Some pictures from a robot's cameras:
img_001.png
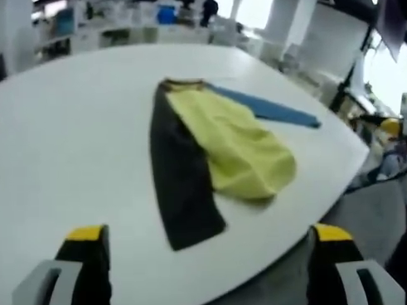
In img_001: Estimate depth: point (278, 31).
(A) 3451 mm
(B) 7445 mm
(A) 3451 mm
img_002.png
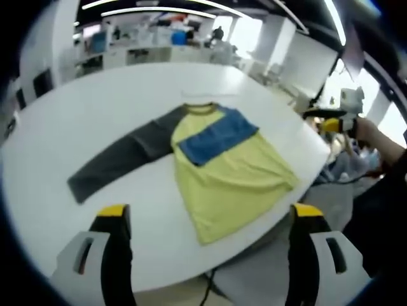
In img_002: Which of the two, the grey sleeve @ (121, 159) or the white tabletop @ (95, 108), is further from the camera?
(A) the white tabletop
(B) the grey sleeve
(A) the white tabletop
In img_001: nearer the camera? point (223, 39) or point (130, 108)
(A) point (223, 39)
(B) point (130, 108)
(B) point (130, 108)
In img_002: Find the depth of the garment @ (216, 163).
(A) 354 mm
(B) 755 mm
(A) 354 mm
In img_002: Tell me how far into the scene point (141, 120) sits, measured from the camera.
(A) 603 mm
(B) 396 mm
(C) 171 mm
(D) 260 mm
(B) 396 mm
